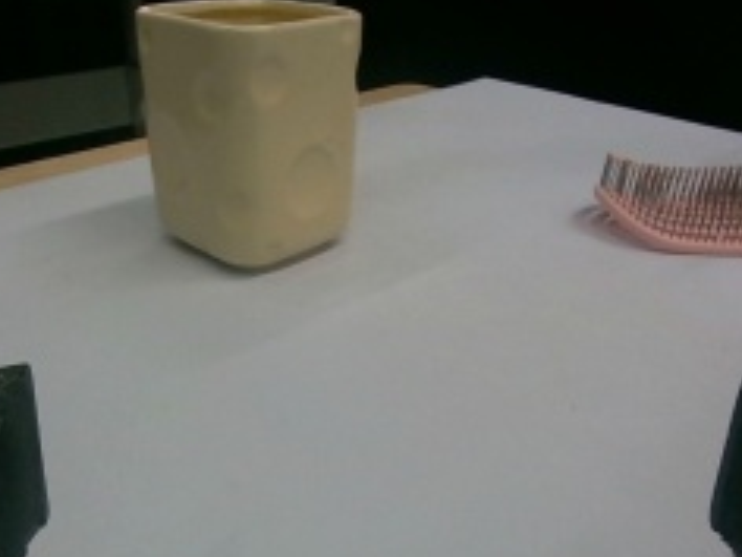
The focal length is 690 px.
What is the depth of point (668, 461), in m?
0.230
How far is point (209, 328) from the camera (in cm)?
29.1
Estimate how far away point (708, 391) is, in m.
0.263
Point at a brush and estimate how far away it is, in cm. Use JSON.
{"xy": [715, 206], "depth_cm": 37.3}
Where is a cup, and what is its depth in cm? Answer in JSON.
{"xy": [249, 124], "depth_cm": 28.6}
